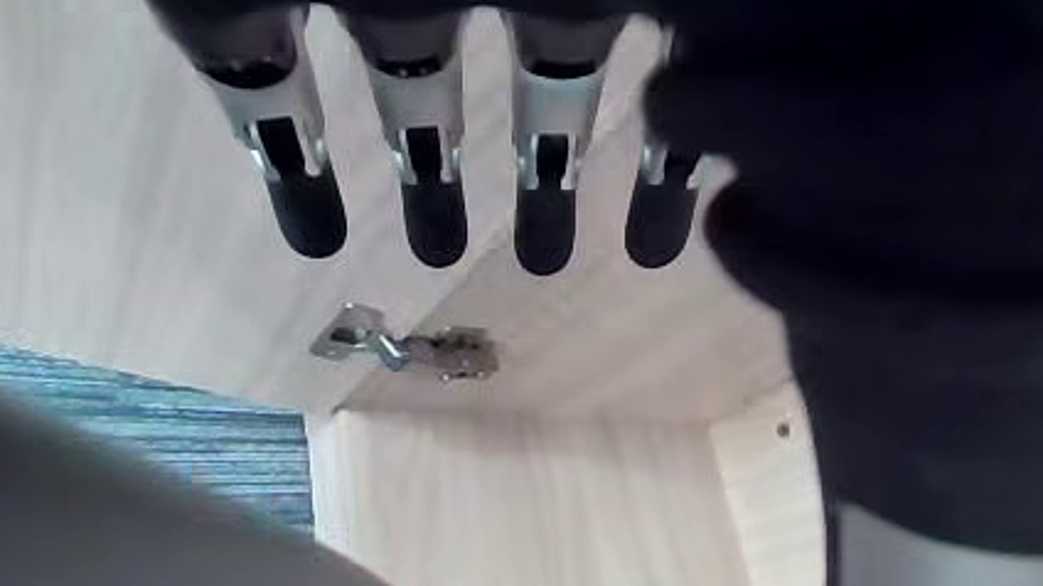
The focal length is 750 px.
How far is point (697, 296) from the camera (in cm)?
41.9
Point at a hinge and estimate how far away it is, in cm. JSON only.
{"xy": [461, 353], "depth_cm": 42.5}
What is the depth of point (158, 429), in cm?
48.6
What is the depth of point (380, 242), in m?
0.331
